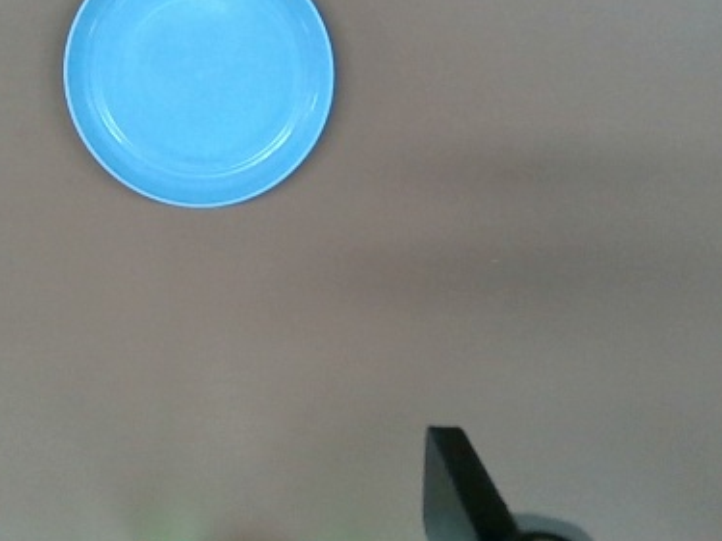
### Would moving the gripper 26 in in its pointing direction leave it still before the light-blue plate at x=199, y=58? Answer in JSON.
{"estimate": false}

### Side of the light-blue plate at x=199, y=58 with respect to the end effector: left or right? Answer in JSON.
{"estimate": "left"}

